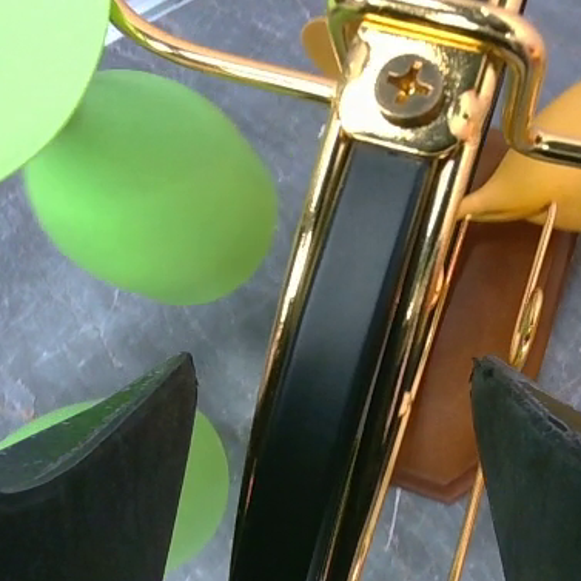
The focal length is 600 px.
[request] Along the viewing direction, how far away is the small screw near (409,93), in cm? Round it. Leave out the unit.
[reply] 11
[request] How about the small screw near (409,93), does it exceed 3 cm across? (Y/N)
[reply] N
